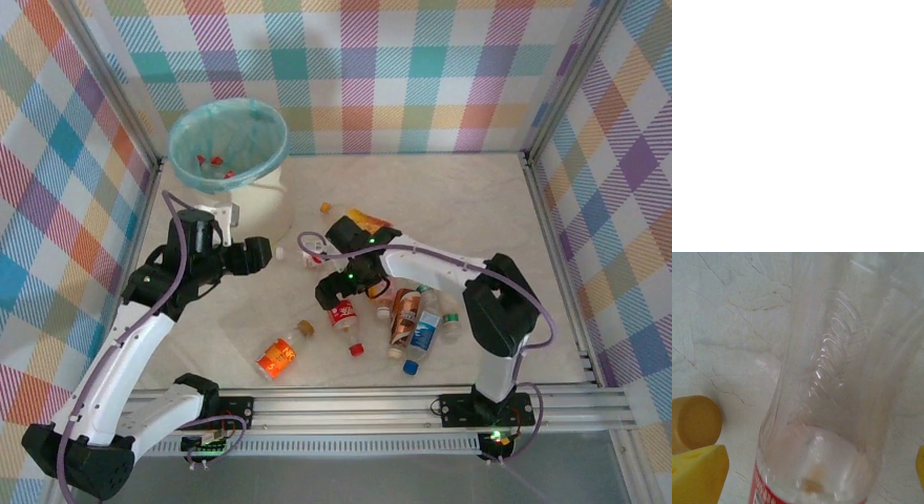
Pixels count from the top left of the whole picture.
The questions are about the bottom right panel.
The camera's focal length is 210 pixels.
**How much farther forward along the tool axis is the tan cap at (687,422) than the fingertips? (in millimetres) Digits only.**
36

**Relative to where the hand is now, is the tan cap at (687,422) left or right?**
left

